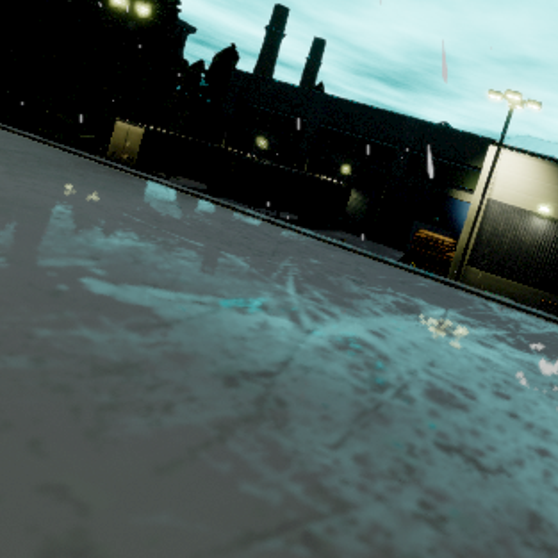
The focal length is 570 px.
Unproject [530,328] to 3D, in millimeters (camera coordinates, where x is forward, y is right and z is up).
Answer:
(987, 462, -93)

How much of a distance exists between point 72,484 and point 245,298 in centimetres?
40

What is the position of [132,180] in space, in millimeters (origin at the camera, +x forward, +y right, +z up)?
(1477, -342, 245)

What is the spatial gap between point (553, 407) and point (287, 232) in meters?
0.86

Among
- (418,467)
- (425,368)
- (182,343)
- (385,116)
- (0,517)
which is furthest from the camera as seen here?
(385,116)

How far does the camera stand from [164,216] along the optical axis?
1087 millimetres

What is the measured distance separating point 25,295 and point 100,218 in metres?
0.41

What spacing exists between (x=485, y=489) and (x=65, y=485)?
0.25m

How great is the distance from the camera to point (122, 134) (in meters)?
35.6

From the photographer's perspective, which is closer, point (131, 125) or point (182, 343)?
point (182, 343)

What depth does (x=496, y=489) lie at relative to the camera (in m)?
0.37

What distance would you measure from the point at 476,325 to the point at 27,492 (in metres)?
0.74

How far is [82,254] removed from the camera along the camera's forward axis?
2.25 ft

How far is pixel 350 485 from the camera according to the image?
337mm

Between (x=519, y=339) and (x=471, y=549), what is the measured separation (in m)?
0.64

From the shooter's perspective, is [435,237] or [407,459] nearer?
[407,459]

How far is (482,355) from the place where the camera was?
2.32ft

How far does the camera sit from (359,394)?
48 cm

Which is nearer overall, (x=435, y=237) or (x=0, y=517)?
(x=0, y=517)

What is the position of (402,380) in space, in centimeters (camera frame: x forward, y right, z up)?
(54, 12, -10)

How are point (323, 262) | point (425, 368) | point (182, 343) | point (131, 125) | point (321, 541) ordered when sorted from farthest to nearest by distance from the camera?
point (131, 125) > point (323, 262) > point (425, 368) > point (182, 343) > point (321, 541)

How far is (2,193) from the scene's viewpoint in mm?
894

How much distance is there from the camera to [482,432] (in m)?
0.46
